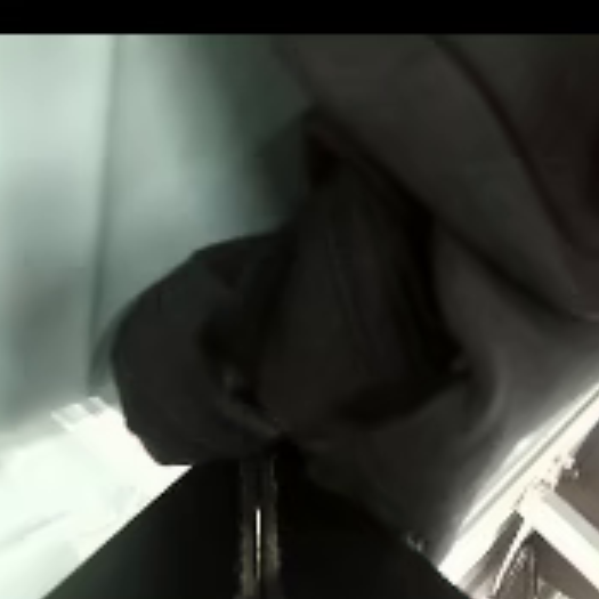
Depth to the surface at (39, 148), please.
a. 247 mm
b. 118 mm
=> b
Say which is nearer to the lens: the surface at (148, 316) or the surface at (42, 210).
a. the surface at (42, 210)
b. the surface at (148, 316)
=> a
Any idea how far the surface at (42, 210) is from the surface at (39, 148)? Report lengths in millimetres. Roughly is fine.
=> 10 mm
